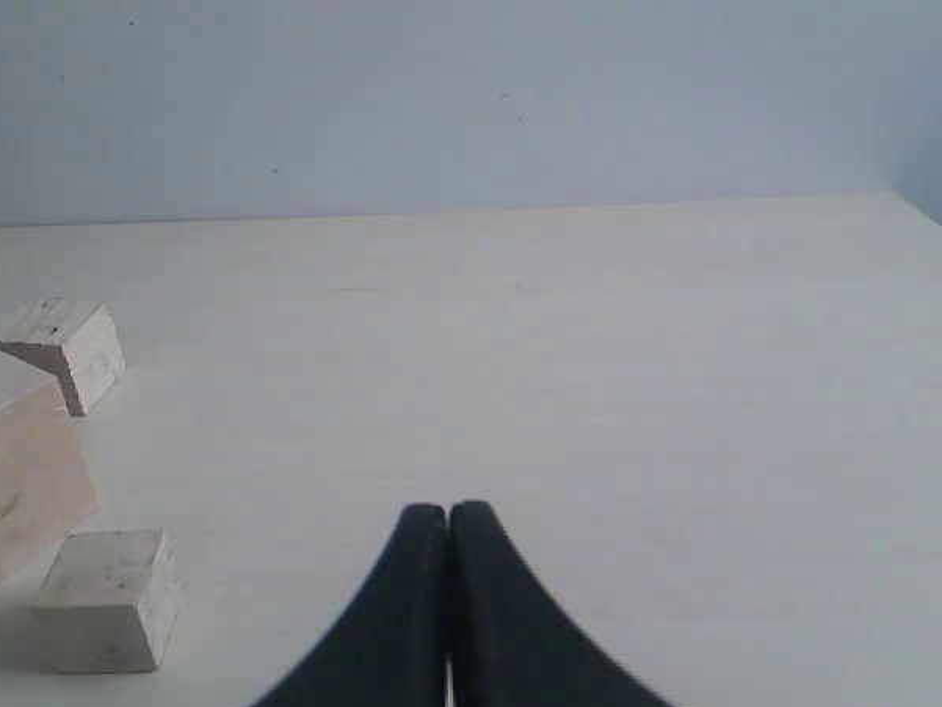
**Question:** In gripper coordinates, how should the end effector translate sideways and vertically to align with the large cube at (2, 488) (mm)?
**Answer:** Shift 187 mm left and 101 mm down.

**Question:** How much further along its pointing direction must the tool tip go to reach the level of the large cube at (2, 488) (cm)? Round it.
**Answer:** About 19 cm.

